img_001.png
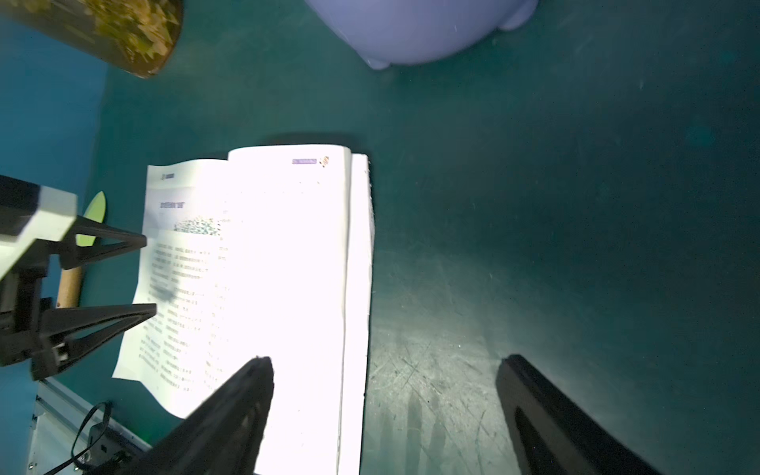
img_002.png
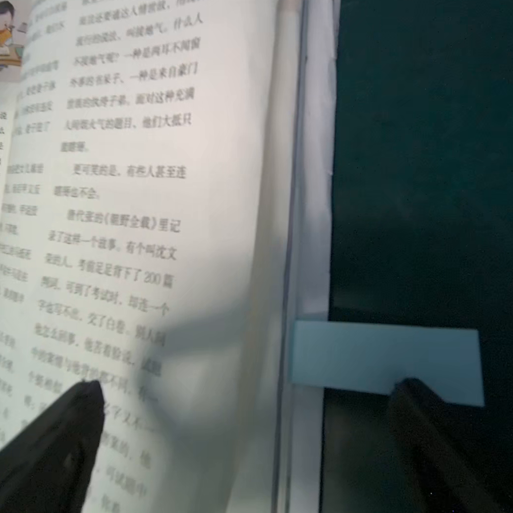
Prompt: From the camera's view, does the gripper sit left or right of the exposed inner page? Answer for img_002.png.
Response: Right

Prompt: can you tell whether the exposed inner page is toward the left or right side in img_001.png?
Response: Left

